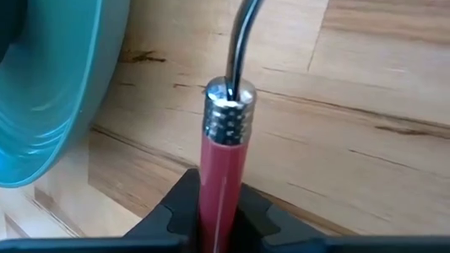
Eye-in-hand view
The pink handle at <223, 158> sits 51 mm from the gripper's fingertips.
